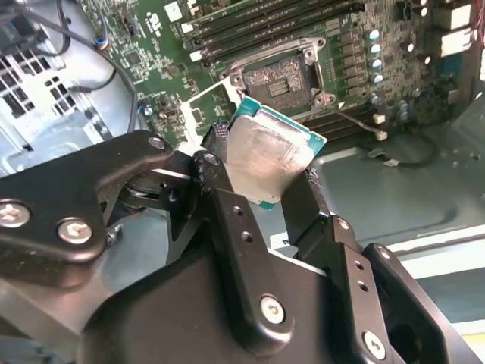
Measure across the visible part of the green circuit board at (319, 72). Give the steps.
Real size ≈ 31.3 cm
Edge pixels: (127, 72), (461, 72)
Apparent size = 461 - 127 = 334 px
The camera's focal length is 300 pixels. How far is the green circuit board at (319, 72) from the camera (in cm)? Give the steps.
Distance = focal length × real size / apparent size = 300 × 31.3 / 334 = 28.1 cm
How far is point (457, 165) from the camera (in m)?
0.260
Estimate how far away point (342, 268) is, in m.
0.089
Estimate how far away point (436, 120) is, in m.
0.312
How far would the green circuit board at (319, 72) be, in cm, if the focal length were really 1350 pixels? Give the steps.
Distance = focal length × real size / apparent size = 1350 × 31.3 / 334 = 126.5 cm
